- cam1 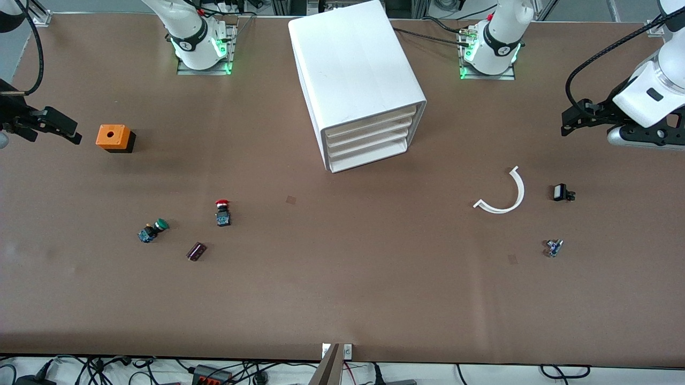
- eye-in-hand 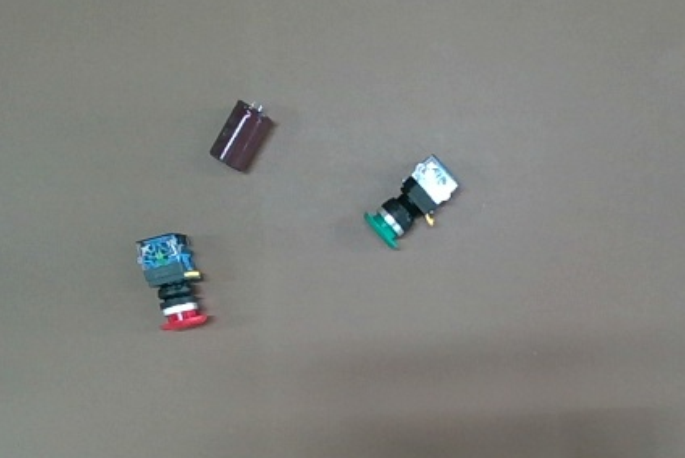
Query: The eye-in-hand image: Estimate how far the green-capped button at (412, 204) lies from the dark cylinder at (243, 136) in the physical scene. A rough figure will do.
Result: 6 inches.
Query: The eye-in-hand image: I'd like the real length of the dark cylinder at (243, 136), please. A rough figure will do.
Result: 2 inches.
